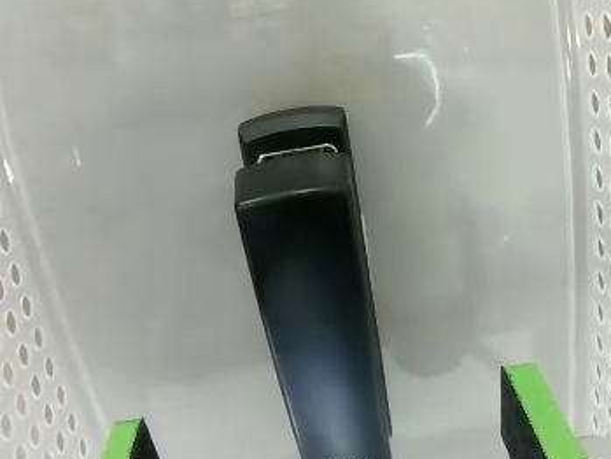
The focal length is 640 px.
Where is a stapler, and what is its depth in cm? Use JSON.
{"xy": [312, 317], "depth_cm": 16.1}
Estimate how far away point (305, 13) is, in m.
0.180
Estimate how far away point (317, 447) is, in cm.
18.2
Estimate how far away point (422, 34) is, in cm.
18.2
